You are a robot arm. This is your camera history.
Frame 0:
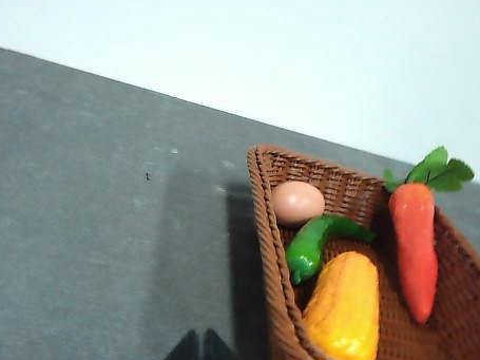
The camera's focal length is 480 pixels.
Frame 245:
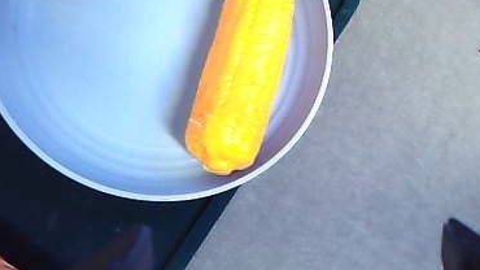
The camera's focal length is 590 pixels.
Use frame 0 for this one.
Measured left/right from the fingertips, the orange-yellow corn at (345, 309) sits 85 millimetres right.
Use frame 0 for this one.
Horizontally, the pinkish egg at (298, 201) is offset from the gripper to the right.
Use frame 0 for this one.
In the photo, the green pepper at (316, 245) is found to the right of the gripper.
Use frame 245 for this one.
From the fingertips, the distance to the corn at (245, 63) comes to 220 millimetres.
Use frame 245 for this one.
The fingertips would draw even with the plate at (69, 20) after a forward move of 239 millimetres.
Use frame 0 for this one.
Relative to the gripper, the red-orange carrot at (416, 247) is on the right.
